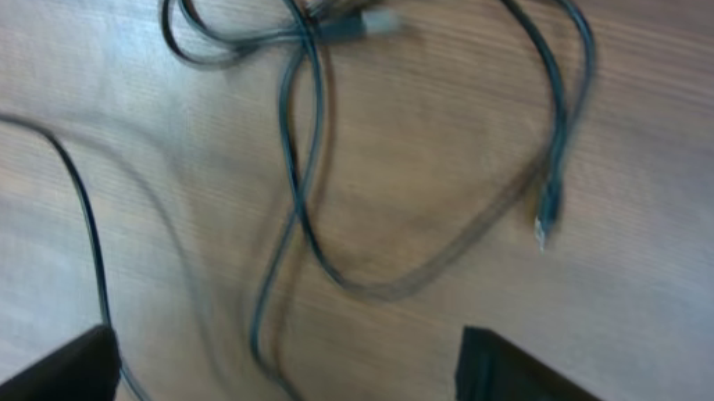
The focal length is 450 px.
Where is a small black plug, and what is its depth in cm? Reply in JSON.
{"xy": [552, 192], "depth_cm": 18.2}
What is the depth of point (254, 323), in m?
0.219
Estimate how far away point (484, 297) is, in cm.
19.6
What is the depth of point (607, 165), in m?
0.177
